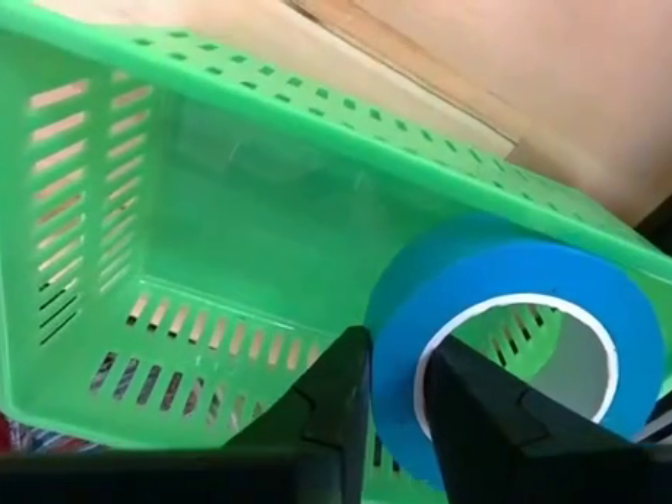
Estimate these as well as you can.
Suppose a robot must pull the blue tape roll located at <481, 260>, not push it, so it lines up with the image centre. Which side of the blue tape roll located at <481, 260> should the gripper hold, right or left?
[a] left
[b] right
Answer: a
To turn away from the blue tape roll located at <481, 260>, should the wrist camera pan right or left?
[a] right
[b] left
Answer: b
